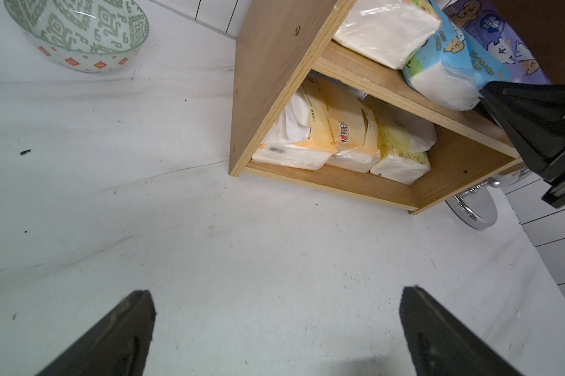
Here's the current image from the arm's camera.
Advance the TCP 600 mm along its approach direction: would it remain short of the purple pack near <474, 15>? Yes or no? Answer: No
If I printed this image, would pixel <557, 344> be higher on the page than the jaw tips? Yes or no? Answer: No
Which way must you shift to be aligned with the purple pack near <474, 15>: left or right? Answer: right
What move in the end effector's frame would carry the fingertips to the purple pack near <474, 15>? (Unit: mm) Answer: right 235, up 82, forward 272
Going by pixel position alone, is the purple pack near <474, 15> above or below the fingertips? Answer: Above
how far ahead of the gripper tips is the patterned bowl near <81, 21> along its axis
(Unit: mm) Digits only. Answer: 271
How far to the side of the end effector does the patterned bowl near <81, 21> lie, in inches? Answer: left 8.5
